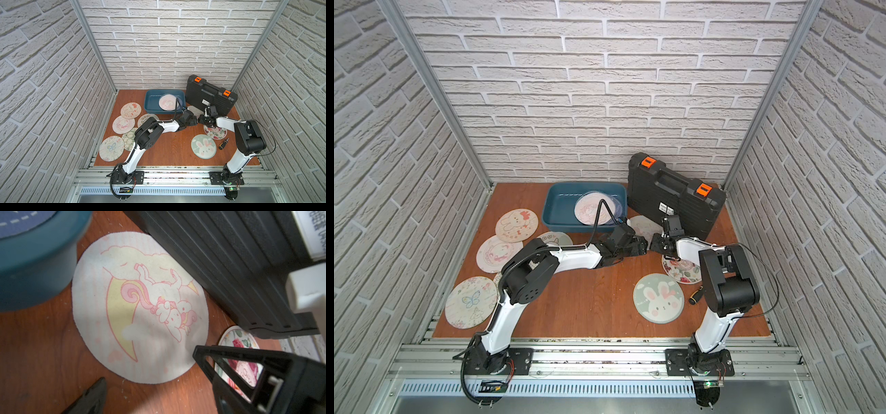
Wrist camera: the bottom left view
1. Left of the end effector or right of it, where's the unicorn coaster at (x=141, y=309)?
Left, no doubt.
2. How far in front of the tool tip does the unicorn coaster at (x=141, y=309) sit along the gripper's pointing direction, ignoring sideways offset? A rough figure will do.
About 6 cm.
